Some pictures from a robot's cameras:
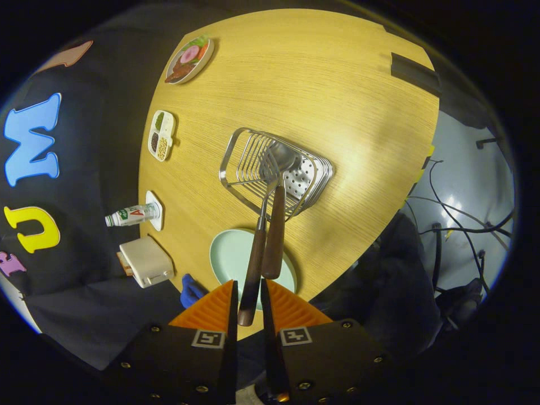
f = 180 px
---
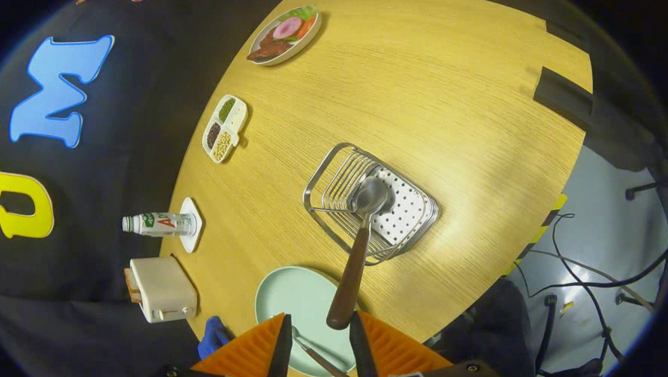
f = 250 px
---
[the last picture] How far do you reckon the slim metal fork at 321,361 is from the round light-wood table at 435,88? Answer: 45.6 cm
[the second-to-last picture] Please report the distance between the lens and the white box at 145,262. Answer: 48.7 cm
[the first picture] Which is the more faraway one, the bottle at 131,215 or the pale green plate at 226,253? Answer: the bottle
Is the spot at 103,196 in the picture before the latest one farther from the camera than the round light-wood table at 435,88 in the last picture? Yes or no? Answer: yes
